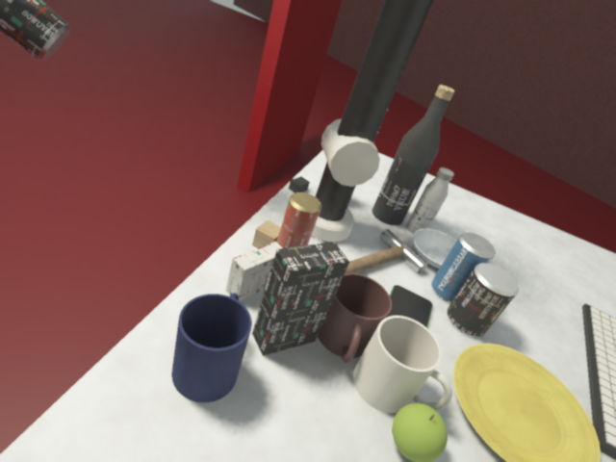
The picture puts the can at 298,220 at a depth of 25.7 inches.
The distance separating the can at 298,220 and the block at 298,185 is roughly 10.9 inches.
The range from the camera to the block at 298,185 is 36.0 inches.
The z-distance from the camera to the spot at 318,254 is 20.2 inches.
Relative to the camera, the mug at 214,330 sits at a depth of 21.2 inches.
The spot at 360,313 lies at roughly 26.1 inches from the camera.
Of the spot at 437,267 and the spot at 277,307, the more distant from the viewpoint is the spot at 437,267.
